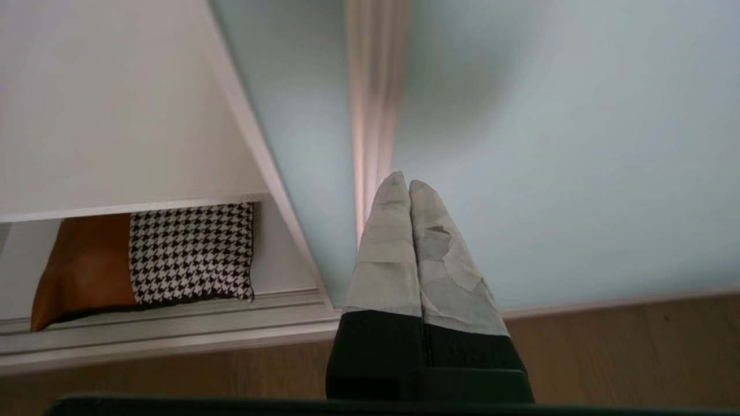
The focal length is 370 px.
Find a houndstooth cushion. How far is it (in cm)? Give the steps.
Pixel: (188, 241)
Opposite edges: (128, 256), (252, 252)
Apparent span = sqrt((252 - 128)**2 + (256 - 252)**2) = 124 px
True span ~ 23.4 cm
Distance = focal length * true span / apparent span = 370 * 23.4 / 124 = 69.8 cm
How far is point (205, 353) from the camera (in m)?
0.838
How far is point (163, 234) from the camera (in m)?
0.736
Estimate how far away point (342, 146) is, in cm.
26.1
